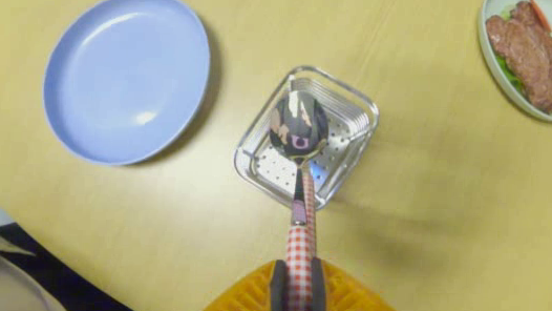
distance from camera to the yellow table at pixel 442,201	323mm
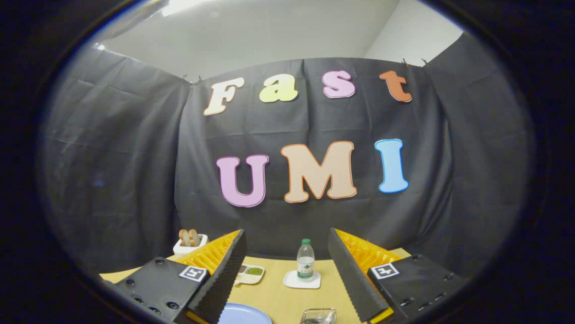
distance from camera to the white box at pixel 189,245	497mm
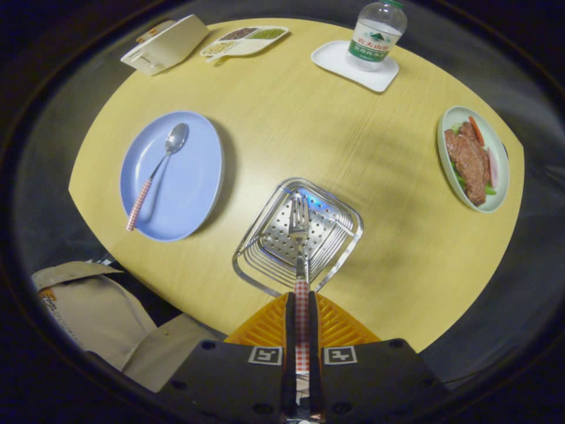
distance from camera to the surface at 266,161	252mm
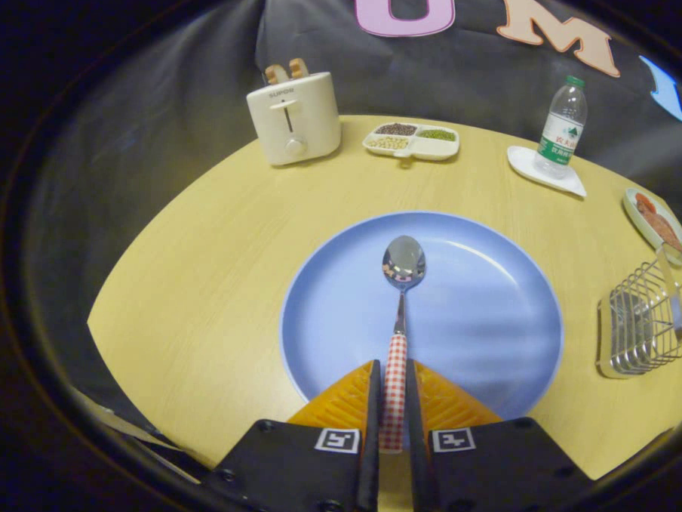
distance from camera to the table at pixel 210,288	245mm
